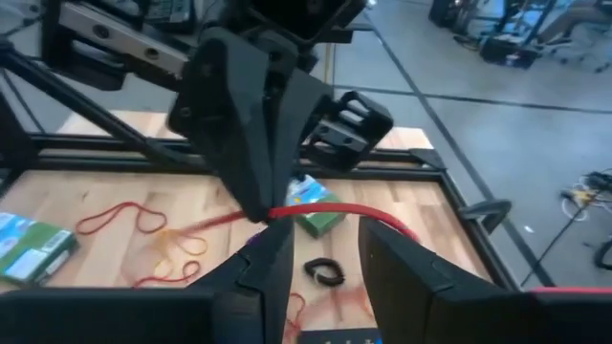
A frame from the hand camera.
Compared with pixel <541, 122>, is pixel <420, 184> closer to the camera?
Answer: yep
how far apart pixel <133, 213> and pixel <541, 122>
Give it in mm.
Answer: Roughly 3368 mm.
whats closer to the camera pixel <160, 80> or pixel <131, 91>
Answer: Pixel <160, 80>, I think.
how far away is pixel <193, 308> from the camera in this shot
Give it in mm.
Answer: It's about 34 mm away.
